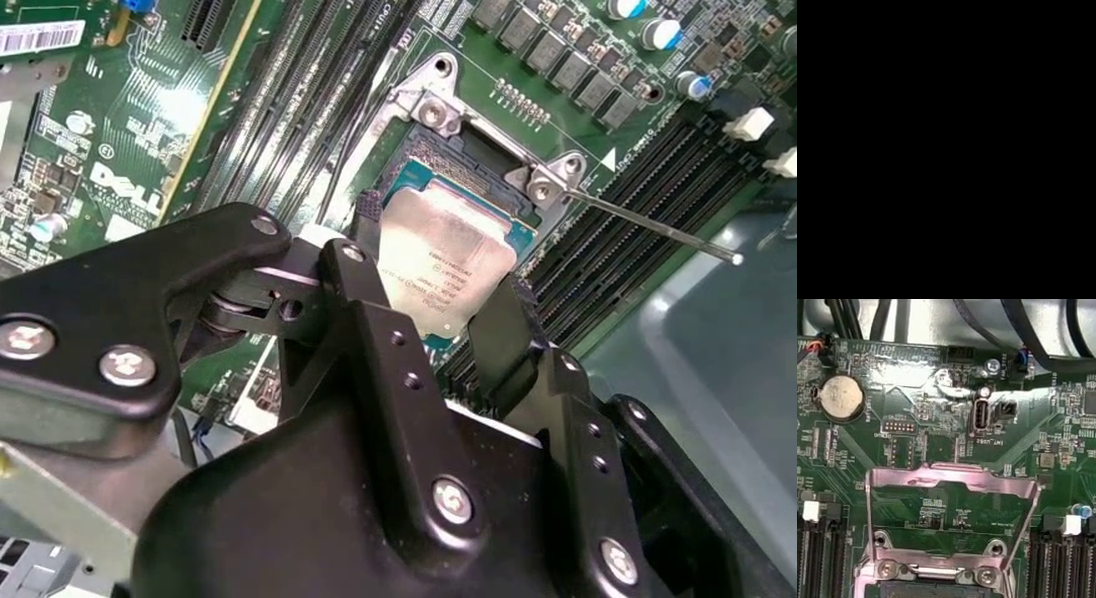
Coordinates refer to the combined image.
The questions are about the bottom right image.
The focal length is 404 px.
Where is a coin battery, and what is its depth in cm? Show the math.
Pixel: (842, 399)
Edge pixels: (831, 377), (852, 419)
Apparent size = √((852 − 831)² + (419 − 377)²) = 47 px
True size ≈ 2.2 cm
Depth = focal length × true size / apparent size = 404 × 2.2 / 47 = 18.9 cm
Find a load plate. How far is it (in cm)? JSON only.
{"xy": [950, 506], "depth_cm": 19.2}
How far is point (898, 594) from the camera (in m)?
0.167
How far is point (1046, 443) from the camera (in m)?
0.194
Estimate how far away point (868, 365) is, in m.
0.194
